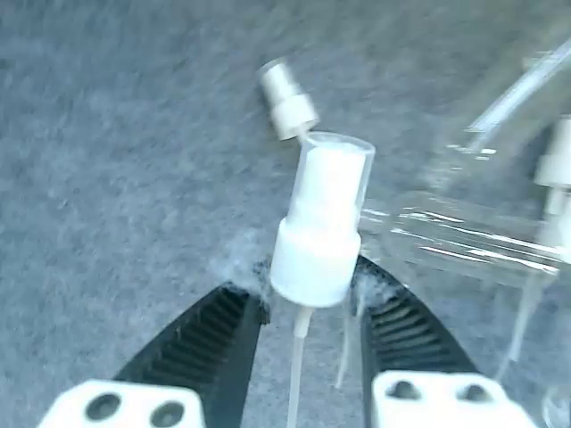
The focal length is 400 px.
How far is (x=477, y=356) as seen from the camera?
263mm

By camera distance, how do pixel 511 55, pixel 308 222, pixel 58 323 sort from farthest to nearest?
pixel 58 323, pixel 511 55, pixel 308 222

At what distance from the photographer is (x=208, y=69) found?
0.793 feet

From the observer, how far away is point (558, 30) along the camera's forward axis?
23.1 cm

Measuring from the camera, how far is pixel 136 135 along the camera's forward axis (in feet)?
0.817

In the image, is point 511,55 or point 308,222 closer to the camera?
point 308,222

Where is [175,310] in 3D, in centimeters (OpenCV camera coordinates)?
(-7.2, 6.4, 26.5)

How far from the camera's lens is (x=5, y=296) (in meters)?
0.266

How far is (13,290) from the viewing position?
0.265 metres

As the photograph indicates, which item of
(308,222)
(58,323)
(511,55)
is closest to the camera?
(308,222)

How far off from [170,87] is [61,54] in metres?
0.069

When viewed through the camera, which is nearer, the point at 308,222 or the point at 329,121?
the point at 308,222

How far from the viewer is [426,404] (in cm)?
7.2

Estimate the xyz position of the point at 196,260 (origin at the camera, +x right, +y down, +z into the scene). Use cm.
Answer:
(-5.7, 3.1, 25.9)

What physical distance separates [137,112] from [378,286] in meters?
0.195

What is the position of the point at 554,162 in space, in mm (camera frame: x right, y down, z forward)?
(153, -28, 230)

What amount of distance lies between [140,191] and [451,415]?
0.739ft

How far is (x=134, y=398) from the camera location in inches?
2.91

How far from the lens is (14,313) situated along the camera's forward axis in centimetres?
26.8

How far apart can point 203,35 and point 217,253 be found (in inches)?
5.22

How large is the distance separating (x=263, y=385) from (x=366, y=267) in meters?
0.181
